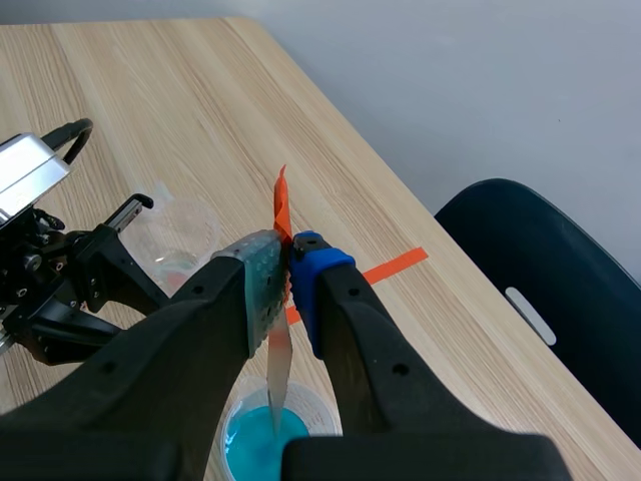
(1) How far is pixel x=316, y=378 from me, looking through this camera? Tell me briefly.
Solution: From the lens, pixel x=316, y=378 is about 431 mm away.
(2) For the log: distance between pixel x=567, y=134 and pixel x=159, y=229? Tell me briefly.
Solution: The real-world distance between pixel x=567, y=134 and pixel x=159, y=229 is approximately 1069 mm.
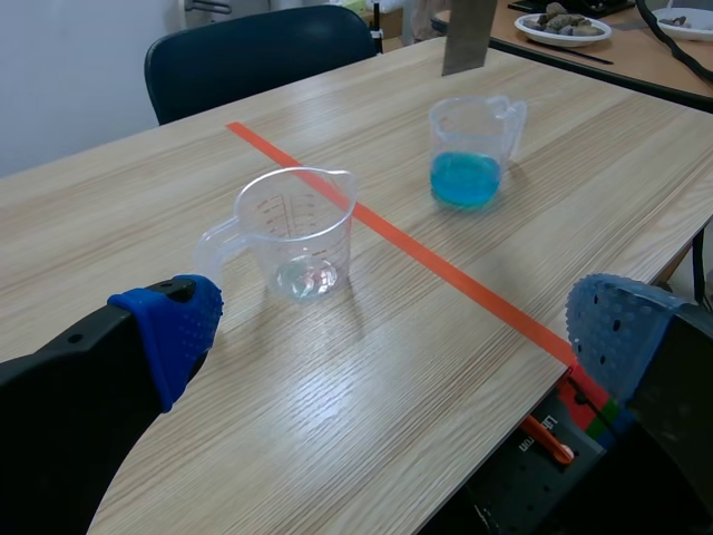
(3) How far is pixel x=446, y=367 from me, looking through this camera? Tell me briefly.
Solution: From the lens, pixel x=446, y=367 is about 331 mm away.
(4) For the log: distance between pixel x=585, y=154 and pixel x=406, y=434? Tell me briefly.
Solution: The real-world distance between pixel x=585, y=154 and pixel x=406, y=434 is approximately 444 mm.
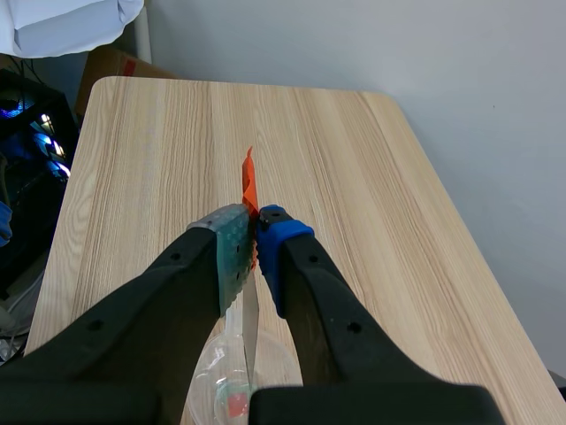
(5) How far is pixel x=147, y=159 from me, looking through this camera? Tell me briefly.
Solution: From the lens, pixel x=147, y=159 is about 525 mm away.
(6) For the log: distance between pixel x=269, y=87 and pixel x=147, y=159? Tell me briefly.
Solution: The real-world distance between pixel x=269, y=87 and pixel x=147, y=159 is approximately 298 mm.
